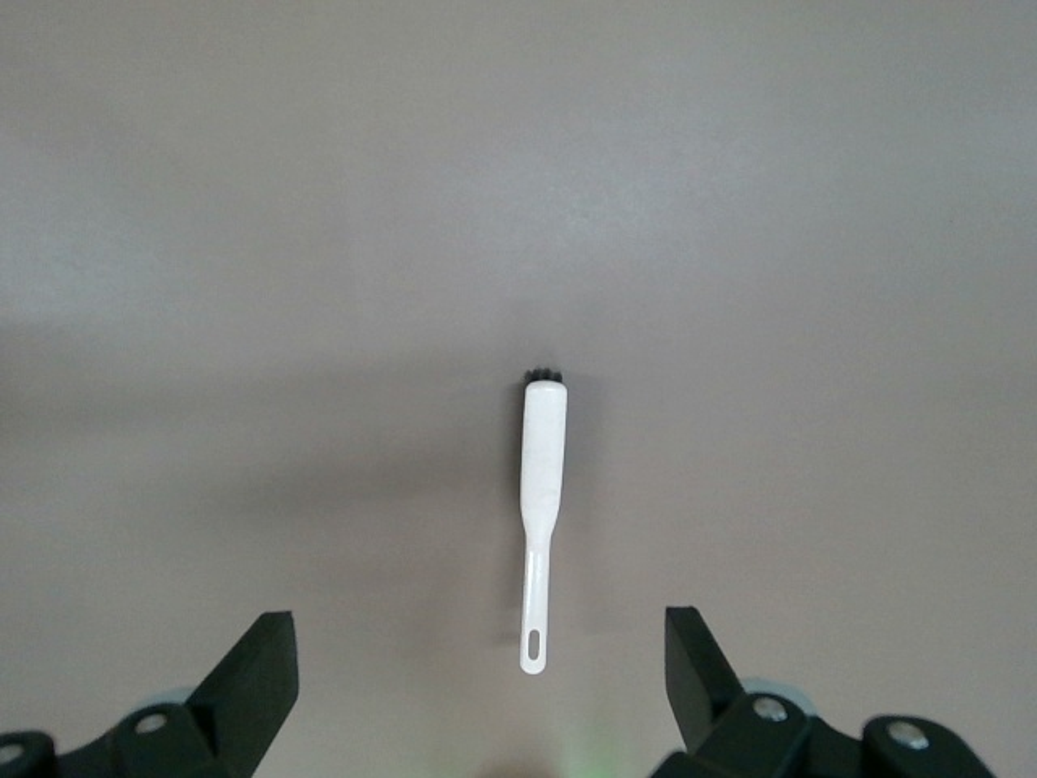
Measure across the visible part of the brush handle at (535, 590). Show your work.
Actual size ≈ 12.8 cm
Opposite edges: (532, 673), (537, 544)
Size in pixels = √((537 − 532)² + (673 − 544)²) = 129 px
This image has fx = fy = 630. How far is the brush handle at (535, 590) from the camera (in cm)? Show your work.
Depth = focal length × actual size / size in pixels = 630 × 12.8 / 129 = 62.5 cm
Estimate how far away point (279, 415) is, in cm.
62.0
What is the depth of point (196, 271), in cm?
58.9
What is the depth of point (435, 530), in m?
0.650
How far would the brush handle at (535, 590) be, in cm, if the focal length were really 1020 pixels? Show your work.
Depth = focal length × actual size / size in pixels = 1020 × 12.8 / 129 = 101.2 cm
